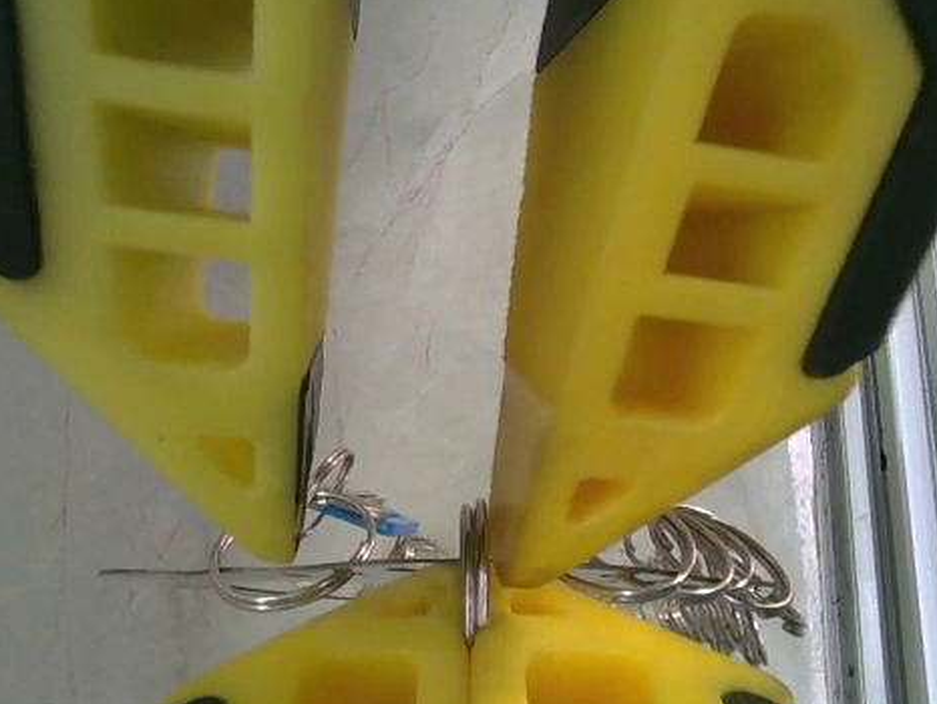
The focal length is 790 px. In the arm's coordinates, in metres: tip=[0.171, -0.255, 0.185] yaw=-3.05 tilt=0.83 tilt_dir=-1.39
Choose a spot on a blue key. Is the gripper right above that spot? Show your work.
Blue key: at (387, 523)
Spot straight below the gripper: (521, 616)
Gap right in the image ≈ -0.043 m
Gap up in the image ≈ 0.029 m
Image right, in the arm's axes = (cos(yaw), sin(yaw)) = (cos(-3.05), sin(-3.05)) = (-0.996, -0.091)
Image up, in the arm's axes = (-sin(yaw), cos(yaw)) = (0.091, -0.996)
Move = gap right × image right + gap up × image up = -0.043 × (-0.996, -0.091) + 0.029 × (0.091, -0.996) = (0.045, -0.025) m
New position = tip + move = (0.171, -0.255) + (0.045, -0.025) = (0.216, -0.280) m
Distance to move = √(0.045² + (-0.025)²) = 0.051 m
Lined up (within 0.02 m)? 0.051 ≥ 0.02, so no
